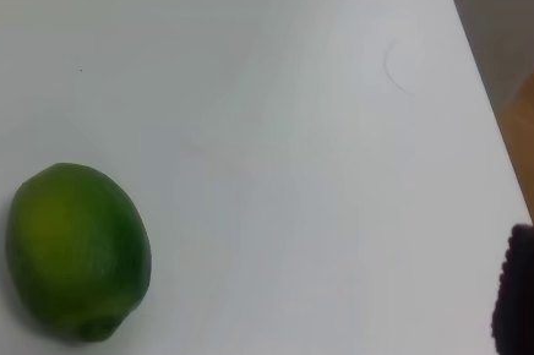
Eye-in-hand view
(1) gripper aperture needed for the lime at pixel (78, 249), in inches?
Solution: 2.4 in
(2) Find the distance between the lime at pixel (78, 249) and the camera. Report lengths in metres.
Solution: 0.319 m
